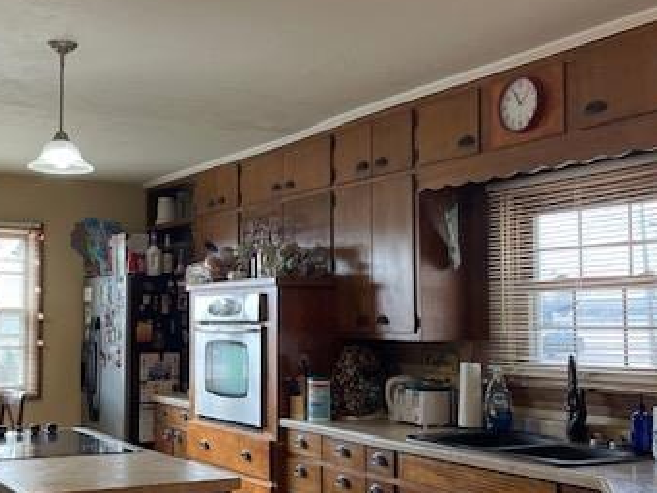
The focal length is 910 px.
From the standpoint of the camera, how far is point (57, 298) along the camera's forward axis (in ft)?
21.3

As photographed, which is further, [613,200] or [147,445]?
[147,445]

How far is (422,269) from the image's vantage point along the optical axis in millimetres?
4263

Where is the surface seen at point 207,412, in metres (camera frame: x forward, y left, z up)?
(5.12, 0.69, -0.95)

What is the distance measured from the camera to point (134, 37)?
11.1 feet

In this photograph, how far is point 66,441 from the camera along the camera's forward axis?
334 centimetres

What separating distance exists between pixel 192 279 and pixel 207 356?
51 centimetres

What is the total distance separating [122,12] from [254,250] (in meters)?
2.20

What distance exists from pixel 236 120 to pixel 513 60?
157 centimetres

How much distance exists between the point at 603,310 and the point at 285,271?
160 centimetres

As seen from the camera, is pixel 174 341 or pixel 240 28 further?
pixel 174 341

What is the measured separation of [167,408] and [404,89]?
8.75ft

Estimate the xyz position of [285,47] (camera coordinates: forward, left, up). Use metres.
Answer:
(3.57, 0.17, 0.77)

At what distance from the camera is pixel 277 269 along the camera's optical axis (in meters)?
4.73

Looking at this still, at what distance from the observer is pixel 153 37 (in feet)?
11.1

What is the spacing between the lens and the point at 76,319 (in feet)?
21.5

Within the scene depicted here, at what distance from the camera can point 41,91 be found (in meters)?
4.09

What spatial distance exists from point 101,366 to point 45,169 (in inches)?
122

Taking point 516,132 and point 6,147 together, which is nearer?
point 516,132

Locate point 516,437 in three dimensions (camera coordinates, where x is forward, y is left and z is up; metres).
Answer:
(3.99, -0.80, -0.82)

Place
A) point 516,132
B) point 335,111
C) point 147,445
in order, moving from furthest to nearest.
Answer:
point 147,445 → point 335,111 → point 516,132

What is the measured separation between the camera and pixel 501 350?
14.1 ft

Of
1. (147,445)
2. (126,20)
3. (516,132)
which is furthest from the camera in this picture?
(147,445)
